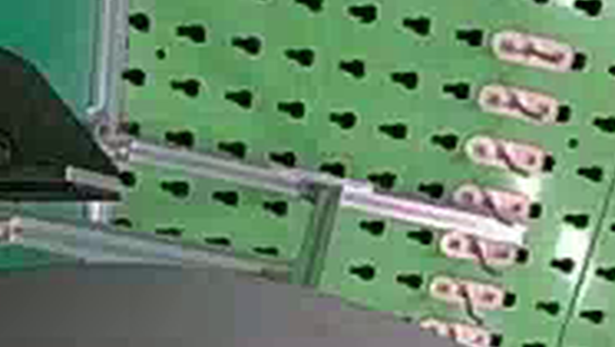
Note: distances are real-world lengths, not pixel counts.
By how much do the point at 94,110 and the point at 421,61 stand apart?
306 mm

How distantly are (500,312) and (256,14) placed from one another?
15.05 inches

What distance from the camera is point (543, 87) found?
666 mm

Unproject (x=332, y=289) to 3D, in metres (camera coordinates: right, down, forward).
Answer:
(0.027, 0.121, 0.742)

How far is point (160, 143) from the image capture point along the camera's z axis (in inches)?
27.84

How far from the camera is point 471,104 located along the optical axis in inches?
26.67

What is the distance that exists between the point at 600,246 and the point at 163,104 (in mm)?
453

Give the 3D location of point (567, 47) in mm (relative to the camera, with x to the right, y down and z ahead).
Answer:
(242, -117, 655)

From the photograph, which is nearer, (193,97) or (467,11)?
(467,11)

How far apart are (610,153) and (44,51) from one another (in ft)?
1.657

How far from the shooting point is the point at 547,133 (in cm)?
67.6

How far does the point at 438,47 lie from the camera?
2.196 ft

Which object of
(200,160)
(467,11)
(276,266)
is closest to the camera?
(276,266)

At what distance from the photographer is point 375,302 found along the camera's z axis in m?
0.738

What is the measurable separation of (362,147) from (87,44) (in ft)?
0.846

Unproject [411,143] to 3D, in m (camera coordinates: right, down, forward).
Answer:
(0.102, -0.028, 0.694)

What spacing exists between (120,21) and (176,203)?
0.175 metres

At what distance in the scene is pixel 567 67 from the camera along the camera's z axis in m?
0.659

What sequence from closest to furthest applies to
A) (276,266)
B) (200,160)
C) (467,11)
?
(276,266) → (467,11) → (200,160)

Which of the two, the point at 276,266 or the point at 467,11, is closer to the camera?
the point at 276,266

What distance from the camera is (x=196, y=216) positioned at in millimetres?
737

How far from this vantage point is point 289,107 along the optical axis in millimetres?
709

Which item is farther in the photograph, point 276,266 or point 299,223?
point 299,223
